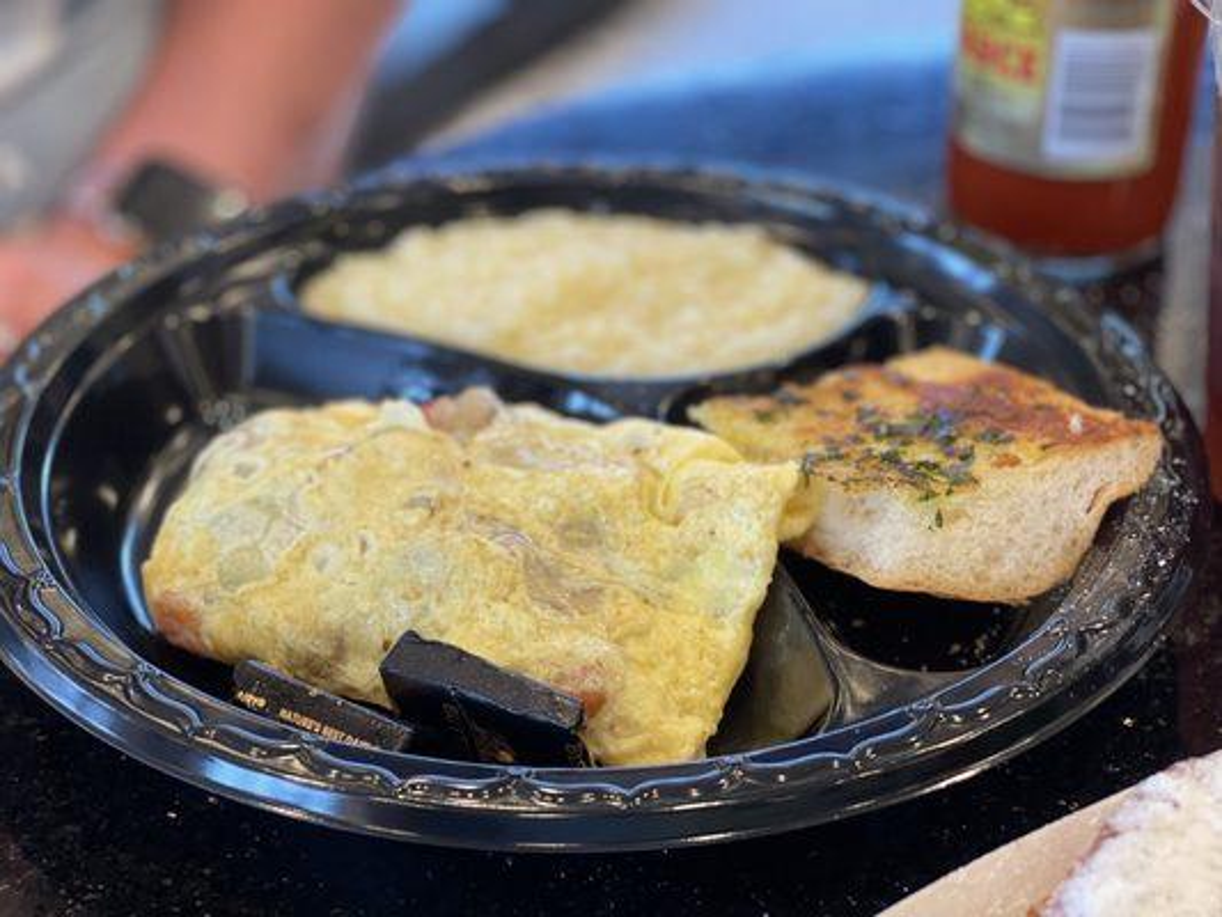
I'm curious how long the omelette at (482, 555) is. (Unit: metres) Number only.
0.128
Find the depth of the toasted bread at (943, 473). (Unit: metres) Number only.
0.535
